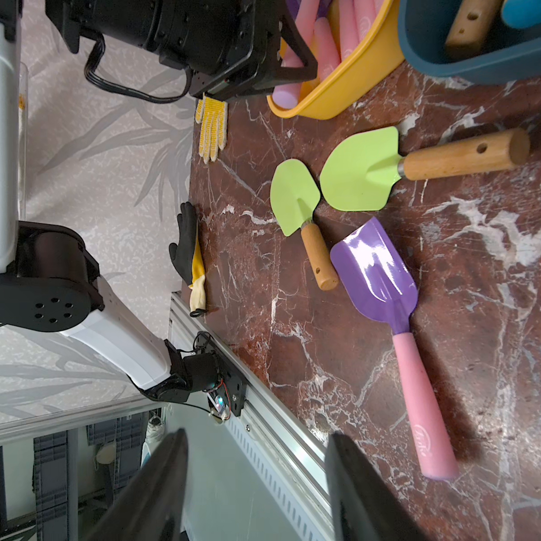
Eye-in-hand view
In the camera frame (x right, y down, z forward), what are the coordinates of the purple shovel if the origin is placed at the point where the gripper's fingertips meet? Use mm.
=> (109, -60, 199)
